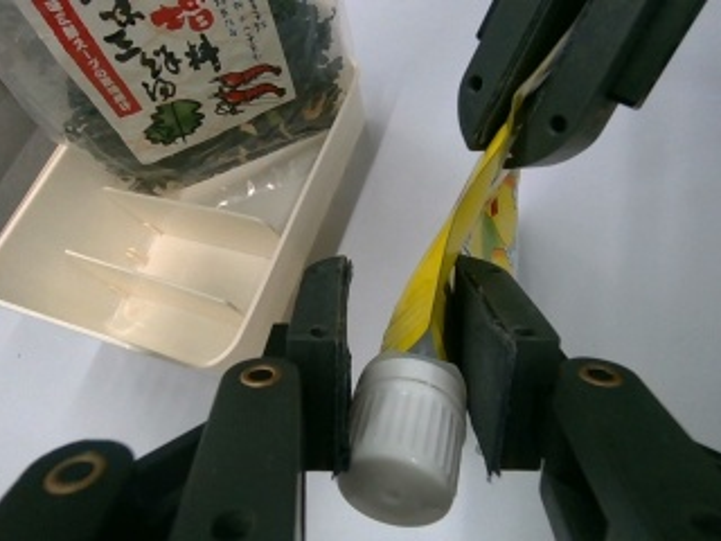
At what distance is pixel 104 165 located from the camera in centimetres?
28.9

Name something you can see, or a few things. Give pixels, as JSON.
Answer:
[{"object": "pouch", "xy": [483, 213]}]

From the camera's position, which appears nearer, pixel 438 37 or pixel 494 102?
pixel 494 102

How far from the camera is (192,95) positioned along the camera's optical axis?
0.260m

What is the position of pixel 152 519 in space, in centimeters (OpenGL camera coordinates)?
(-2.6, -3.1, -6.0)

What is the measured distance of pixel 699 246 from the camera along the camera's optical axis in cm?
26.6

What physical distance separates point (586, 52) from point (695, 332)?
214 mm

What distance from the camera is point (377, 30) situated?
1.320ft

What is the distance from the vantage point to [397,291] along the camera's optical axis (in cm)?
29.6

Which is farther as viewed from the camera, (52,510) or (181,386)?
(181,386)

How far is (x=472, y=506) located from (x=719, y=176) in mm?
230

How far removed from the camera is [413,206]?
0.320 metres

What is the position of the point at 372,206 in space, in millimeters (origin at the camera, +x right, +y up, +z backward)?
(8, 43, -327)

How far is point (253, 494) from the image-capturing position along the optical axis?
0.168 feet

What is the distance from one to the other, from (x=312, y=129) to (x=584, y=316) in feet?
0.675

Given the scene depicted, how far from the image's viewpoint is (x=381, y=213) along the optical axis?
0.323m

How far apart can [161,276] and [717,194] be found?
348 mm

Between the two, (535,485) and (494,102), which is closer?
(494,102)
